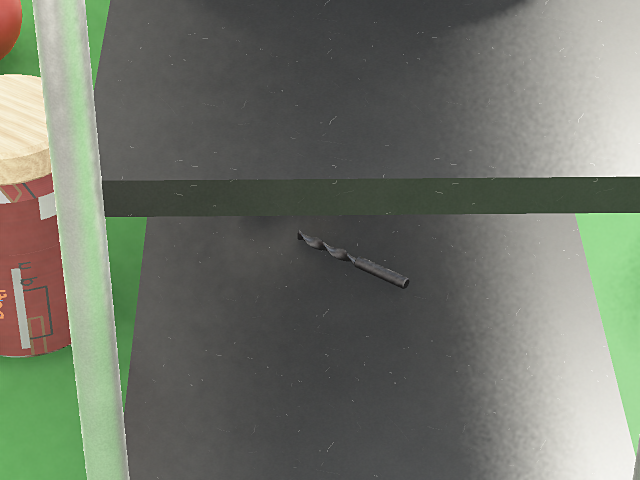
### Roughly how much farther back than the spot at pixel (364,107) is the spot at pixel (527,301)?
roughly 14.9 centimeters

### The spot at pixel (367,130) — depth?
roughly 51.2 centimeters

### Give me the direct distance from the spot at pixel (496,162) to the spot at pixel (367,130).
roughly 4.3 centimeters

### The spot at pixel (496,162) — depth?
roughly 49.8 centimeters

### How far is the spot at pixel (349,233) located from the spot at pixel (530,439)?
roughly 14.6 centimeters

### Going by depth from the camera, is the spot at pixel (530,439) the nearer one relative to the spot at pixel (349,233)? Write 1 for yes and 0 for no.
1

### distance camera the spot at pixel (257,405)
roughly 62.0 centimeters

